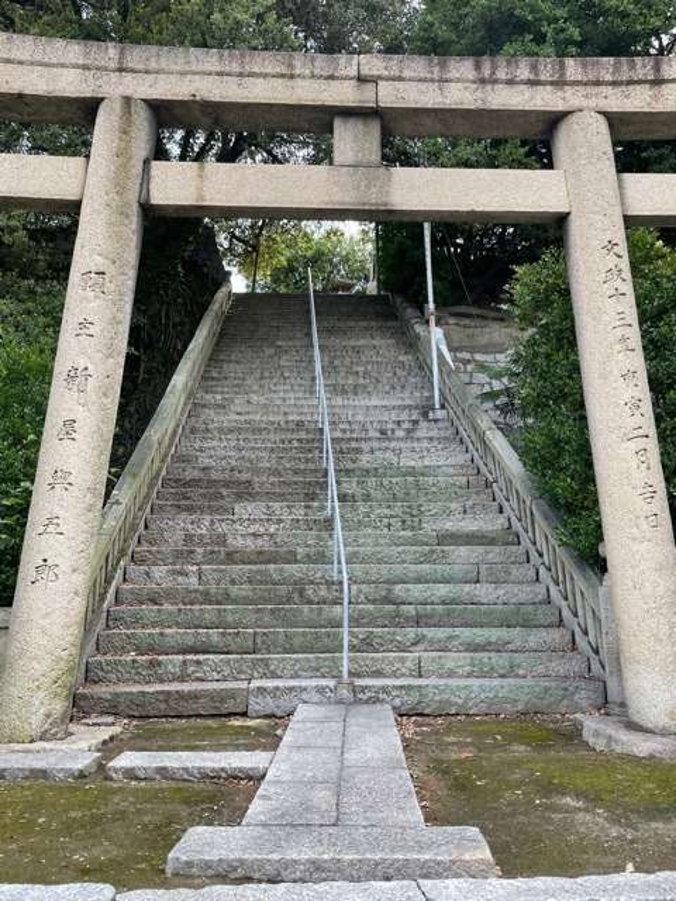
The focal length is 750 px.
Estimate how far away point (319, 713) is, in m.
4.785
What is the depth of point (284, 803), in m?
3.062
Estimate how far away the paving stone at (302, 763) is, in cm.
363.7
